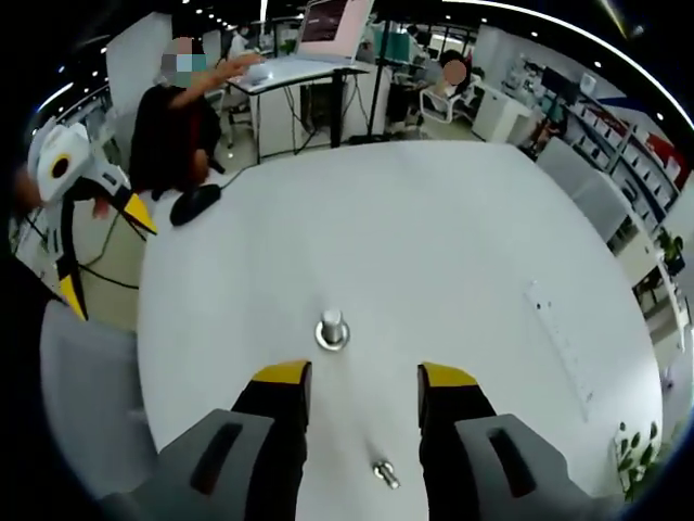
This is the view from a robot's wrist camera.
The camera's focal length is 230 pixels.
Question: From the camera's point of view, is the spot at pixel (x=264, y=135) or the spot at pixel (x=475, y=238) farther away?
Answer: the spot at pixel (x=264, y=135)

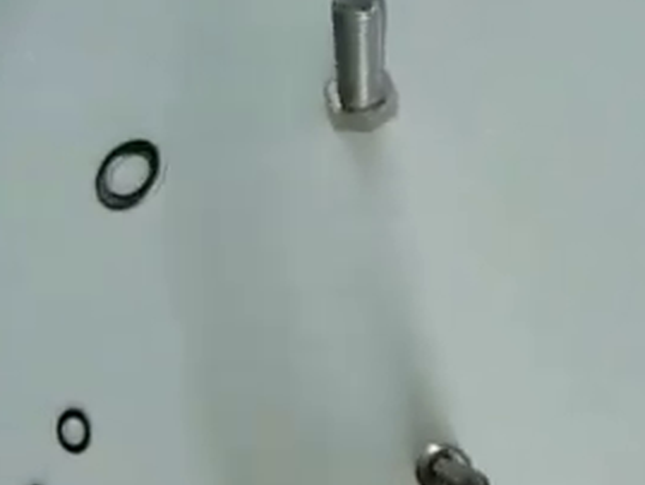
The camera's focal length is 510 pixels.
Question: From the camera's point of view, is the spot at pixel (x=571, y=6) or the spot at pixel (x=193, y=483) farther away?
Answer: the spot at pixel (x=571, y=6)

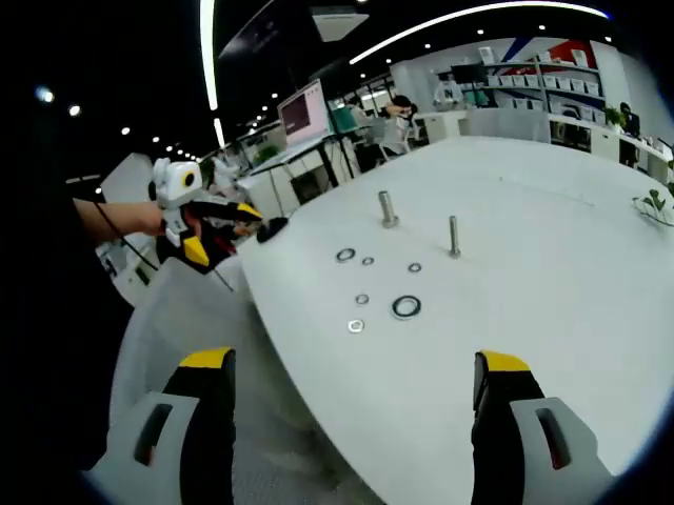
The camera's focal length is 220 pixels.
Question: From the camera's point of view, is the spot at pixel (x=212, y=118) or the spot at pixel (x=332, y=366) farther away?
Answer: the spot at pixel (x=212, y=118)

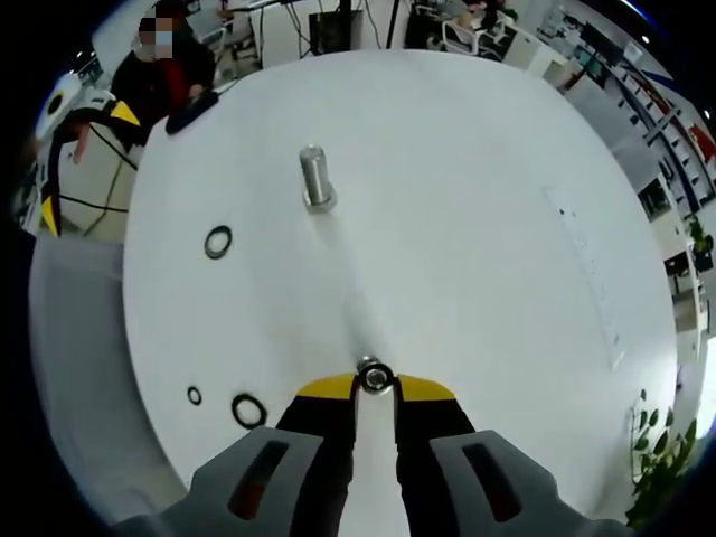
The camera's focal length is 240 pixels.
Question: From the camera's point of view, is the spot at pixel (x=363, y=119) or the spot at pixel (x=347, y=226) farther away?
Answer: the spot at pixel (x=363, y=119)

